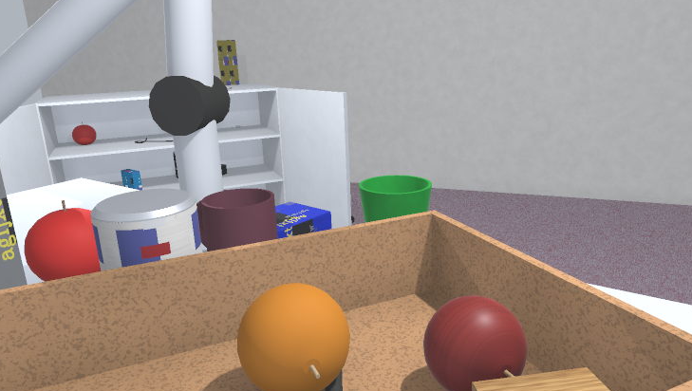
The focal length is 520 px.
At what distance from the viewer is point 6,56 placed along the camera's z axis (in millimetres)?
612

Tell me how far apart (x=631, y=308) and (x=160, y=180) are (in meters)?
2.035

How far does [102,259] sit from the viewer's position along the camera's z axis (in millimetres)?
376

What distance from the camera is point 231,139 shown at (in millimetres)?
1949

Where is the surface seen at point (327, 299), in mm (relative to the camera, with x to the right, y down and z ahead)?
(-11, 64, 318)

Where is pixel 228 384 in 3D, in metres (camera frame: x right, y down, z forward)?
(-0.078, 0.126, 0.346)

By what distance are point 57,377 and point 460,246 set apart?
11.95 inches

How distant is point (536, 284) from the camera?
13.30 inches

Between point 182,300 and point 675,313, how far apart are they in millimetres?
385

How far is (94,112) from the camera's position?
2023mm

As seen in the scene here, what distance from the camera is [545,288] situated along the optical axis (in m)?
0.331

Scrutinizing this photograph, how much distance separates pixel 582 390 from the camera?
0.862ft

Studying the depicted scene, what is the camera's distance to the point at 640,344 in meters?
0.271

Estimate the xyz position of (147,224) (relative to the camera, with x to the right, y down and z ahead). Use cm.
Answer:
(-13.7, 2.0, 36.2)

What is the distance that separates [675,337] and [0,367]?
1.298ft

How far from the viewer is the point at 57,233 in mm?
477

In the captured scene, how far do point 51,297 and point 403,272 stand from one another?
264 mm

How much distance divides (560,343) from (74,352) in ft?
1.051
